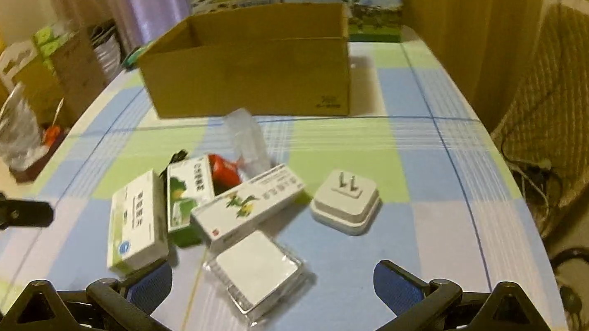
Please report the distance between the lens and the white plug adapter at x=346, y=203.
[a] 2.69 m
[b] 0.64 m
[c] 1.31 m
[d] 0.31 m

[d] 0.31 m

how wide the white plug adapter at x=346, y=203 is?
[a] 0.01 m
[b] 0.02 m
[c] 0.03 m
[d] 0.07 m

[d] 0.07 m

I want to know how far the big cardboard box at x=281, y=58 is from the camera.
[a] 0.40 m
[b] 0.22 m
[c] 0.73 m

[a] 0.40 m

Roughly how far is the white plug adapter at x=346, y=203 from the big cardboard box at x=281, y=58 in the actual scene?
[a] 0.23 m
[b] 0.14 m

[a] 0.23 m

